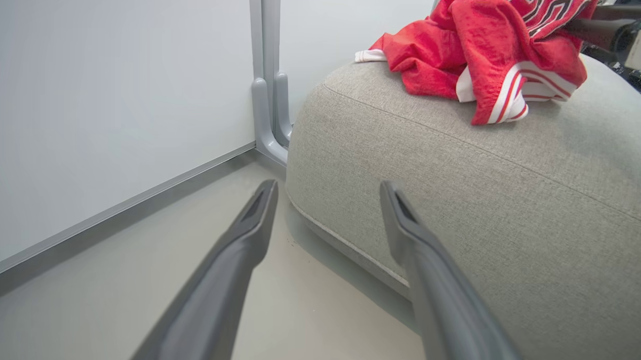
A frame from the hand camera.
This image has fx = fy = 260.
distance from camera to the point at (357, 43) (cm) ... 81.9
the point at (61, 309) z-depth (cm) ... 37.6
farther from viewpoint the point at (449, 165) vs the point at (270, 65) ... point at (270, 65)
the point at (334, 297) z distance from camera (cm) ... 45.7
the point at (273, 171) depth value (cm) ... 71.9
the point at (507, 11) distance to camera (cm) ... 24.9
